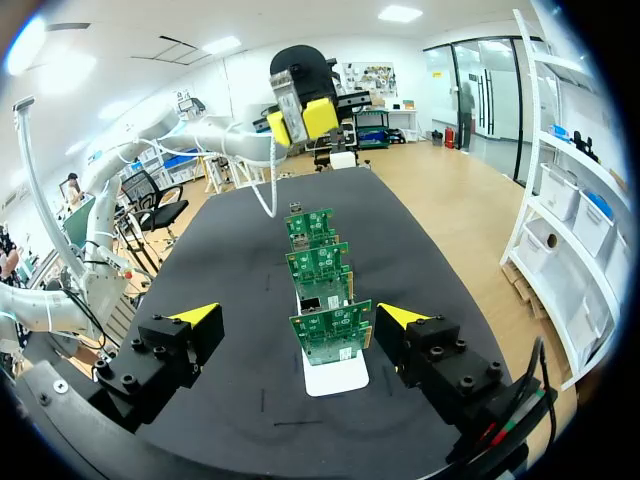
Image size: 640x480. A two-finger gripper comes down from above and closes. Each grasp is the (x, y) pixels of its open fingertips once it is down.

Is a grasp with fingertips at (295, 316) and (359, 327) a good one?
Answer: No

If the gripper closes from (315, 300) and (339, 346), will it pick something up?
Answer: Yes

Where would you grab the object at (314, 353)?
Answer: [[288, 328], [375, 312]]

